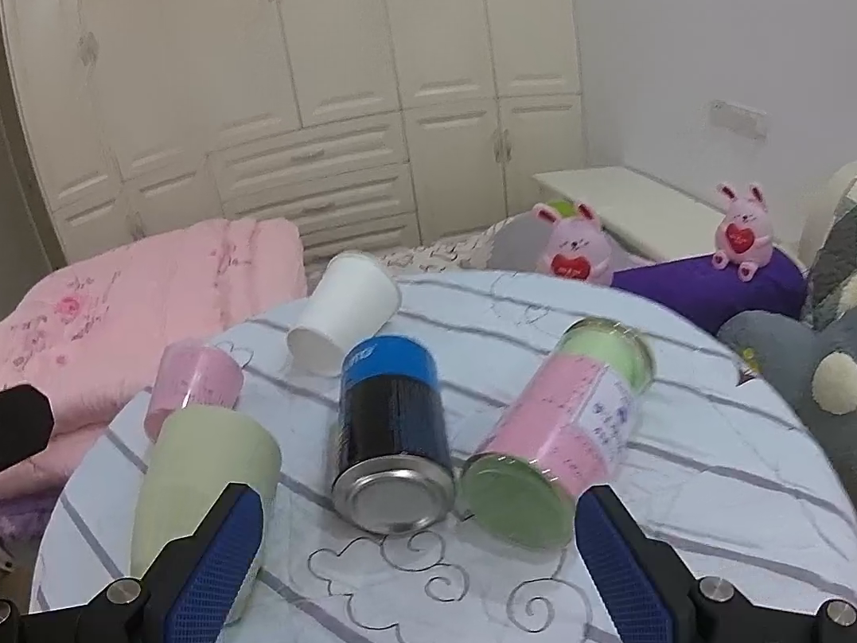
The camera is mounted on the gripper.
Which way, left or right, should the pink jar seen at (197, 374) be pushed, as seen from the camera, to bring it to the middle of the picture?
right

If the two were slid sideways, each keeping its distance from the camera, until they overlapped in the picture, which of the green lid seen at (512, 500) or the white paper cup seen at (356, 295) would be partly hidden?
the white paper cup

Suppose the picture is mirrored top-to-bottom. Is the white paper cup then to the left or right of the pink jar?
right

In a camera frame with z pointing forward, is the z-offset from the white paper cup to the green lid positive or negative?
negative

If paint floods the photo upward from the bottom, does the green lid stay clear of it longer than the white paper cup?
no

